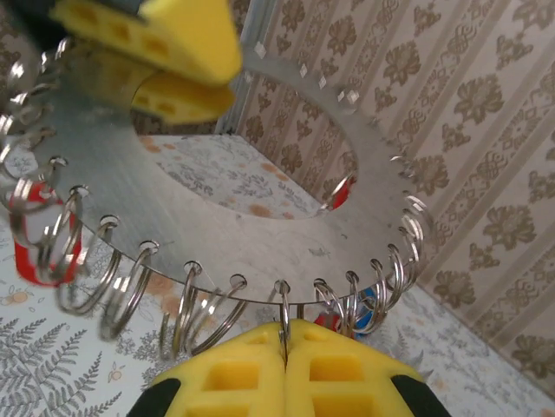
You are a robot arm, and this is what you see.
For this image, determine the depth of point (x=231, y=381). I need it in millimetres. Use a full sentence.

The distance between the lens and point (x=231, y=381) is 72 mm.

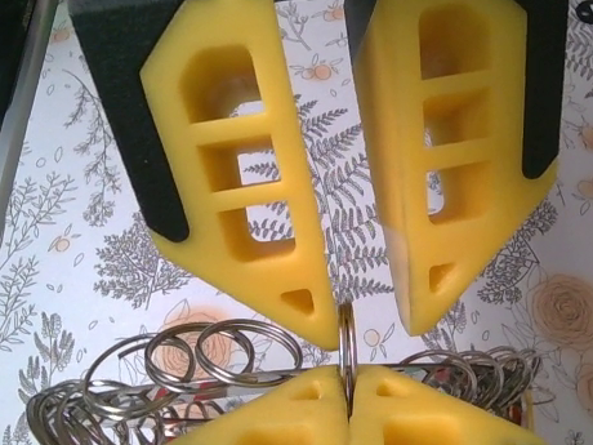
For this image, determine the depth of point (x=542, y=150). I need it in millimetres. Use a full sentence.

The distance between the lens and point (x=542, y=150) is 78 mm.

